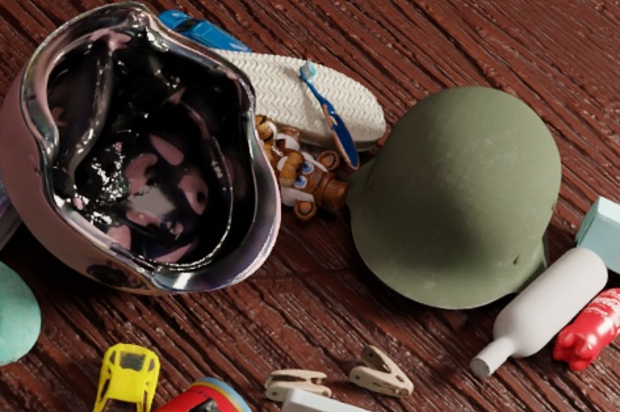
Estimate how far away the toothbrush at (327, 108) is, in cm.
121.3
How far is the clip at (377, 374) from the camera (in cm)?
108.7
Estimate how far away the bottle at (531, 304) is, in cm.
116.3
